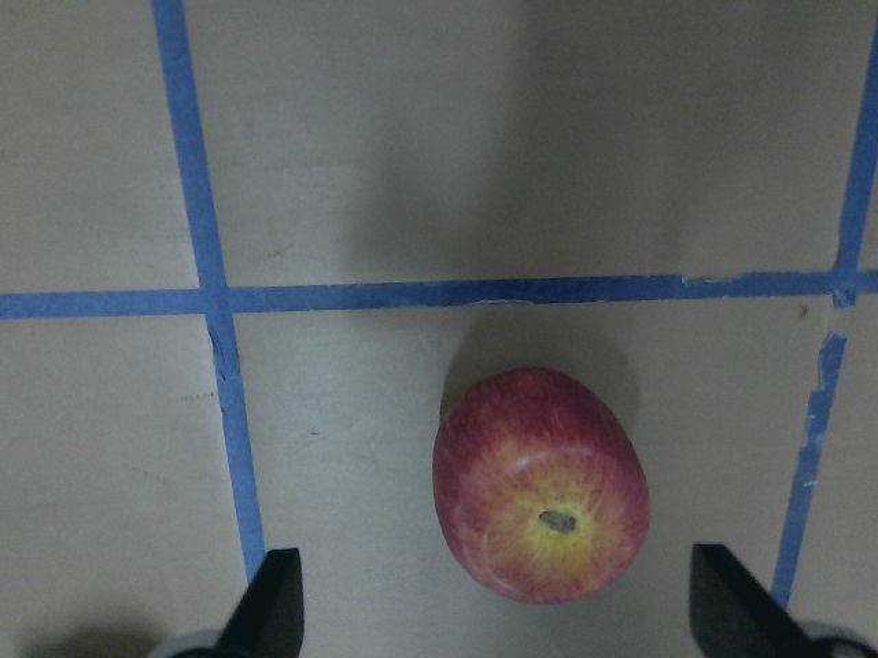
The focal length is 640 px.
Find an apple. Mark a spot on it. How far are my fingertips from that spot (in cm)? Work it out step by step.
Where the fingertips would meet: pixel (492, 559), depth: about 16.0 cm
Apple: pixel (541, 494), depth: about 20.0 cm
Forward = object depth - fingertip depth = 20.0 - 16.0 = 4.0 cm
Right of the fingertips: about 1.9 cm
Down from the fingertips: about -0.6 cm
Total distance = sqrt(forward^2 + right^2 + down^2) = sqrt(4.0^2 + 1.9^2 + (-0.6)^2) = 4.5 cm
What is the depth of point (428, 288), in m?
0.240
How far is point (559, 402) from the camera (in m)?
0.217
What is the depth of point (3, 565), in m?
0.279
